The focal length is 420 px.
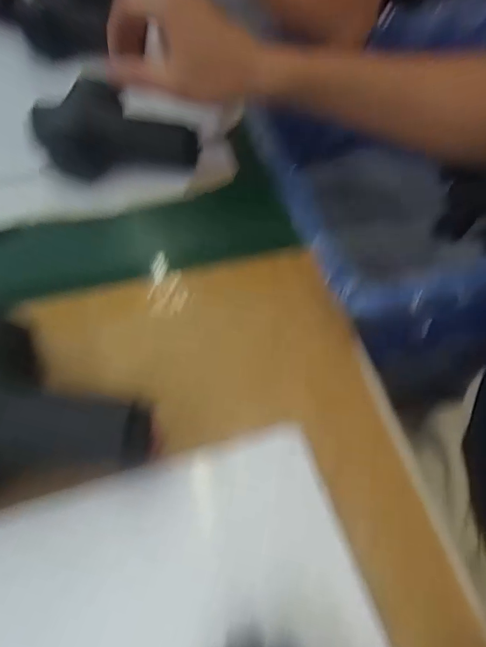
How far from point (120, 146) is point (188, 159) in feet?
0.190

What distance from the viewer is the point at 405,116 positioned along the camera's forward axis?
0.349 metres

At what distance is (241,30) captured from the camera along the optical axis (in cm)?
32.6

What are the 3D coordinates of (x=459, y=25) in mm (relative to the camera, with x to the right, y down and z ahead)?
(280, -386, 546)

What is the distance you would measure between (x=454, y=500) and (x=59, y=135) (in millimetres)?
432

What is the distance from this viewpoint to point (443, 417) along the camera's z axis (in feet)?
1.191

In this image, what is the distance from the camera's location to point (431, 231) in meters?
0.664

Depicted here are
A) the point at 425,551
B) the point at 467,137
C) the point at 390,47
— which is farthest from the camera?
the point at 390,47

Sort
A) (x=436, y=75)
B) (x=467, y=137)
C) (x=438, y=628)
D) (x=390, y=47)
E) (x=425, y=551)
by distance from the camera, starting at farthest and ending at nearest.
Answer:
(x=390, y=47) → (x=467, y=137) → (x=436, y=75) → (x=425, y=551) → (x=438, y=628)

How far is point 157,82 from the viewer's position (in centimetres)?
36.3

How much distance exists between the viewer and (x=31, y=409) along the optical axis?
0.237 meters

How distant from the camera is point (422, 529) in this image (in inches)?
10.28

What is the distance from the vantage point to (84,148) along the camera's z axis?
0.356 metres

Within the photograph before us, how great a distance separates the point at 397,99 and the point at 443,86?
33 mm

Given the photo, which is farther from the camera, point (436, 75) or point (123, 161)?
point (123, 161)

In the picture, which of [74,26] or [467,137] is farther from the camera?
[74,26]

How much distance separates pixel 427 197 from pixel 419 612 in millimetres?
558

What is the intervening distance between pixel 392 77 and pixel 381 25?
0.951 feet

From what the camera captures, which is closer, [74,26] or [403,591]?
[403,591]

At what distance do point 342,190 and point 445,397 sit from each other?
35.5 cm

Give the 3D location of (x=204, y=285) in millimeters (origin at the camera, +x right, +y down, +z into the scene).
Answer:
(-29, -29, 321)

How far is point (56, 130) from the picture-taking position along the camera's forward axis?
13.78 inches

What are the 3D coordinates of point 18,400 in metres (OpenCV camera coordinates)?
(-0.126, 0.043, 0.237)
